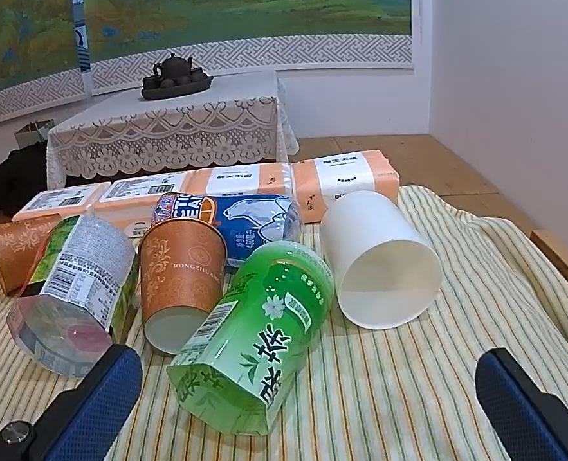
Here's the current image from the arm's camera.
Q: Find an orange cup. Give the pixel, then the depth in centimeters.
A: (179,281), 25 centimeters
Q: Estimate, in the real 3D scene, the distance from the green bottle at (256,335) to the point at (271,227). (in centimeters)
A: 12
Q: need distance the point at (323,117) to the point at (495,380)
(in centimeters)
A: 174
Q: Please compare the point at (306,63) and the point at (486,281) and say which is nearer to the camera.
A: point at (486,281)
